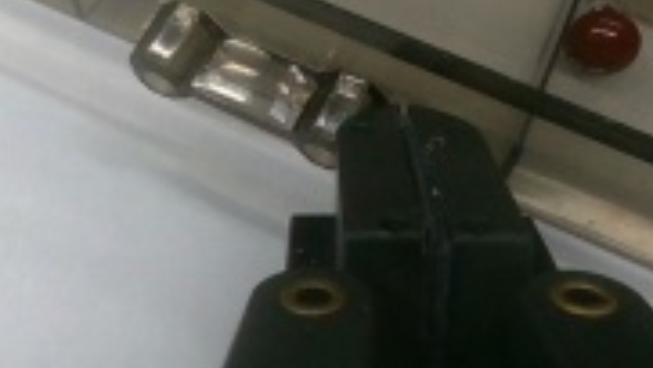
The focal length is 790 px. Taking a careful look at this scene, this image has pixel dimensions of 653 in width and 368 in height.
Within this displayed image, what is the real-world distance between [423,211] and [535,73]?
2.43 inches

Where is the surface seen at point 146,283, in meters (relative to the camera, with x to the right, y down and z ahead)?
(-0.026, 0.014, 0.113)

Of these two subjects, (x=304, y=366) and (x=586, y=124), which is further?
(x=586, y=124)

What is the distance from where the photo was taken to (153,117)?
123mm

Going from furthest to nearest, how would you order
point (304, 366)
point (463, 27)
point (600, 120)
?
point (463, 27)
point (600, 120)
point (304, 366)

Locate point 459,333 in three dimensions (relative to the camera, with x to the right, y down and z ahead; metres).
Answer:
(0.012, 0.014, 0.073)

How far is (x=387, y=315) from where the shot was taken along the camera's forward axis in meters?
0.07

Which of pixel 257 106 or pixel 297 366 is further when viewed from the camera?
pixel 257 106

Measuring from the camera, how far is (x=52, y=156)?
120 mm

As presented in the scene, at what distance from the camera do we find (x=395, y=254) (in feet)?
0.24

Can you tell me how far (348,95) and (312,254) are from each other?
0.02 meters

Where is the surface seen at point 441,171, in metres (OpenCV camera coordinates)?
(0.012, -0.001, 0.082)

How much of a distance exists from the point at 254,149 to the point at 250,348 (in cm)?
6.2

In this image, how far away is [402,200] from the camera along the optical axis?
0.257 feet

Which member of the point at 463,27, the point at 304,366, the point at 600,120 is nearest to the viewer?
the point at 304,366

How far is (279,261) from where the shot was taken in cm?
11.5

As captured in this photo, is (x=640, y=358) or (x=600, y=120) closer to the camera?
(x=640, y=358)

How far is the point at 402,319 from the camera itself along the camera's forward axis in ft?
0.24

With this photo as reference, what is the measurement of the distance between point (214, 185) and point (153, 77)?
0.092ft

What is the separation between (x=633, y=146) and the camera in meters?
0.08

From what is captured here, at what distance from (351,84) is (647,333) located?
4.5 cm

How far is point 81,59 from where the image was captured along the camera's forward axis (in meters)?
0.13
